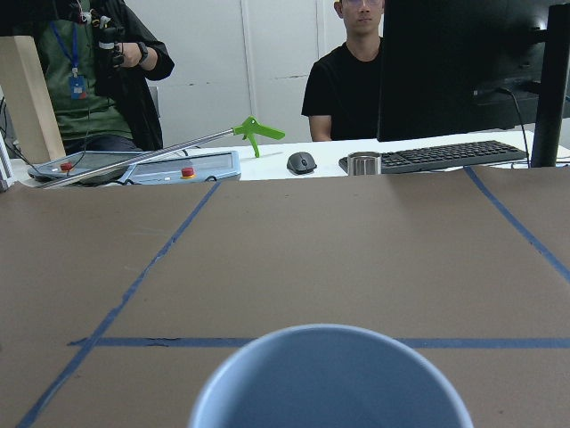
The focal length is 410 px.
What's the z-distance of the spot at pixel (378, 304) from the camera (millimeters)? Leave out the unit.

347

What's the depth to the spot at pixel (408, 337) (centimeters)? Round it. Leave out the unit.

31

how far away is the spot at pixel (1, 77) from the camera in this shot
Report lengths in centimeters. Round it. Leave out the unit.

126

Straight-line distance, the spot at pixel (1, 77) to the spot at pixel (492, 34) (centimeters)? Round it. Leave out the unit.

136

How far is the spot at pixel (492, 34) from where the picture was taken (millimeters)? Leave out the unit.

679

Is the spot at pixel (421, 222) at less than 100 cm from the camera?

Yes

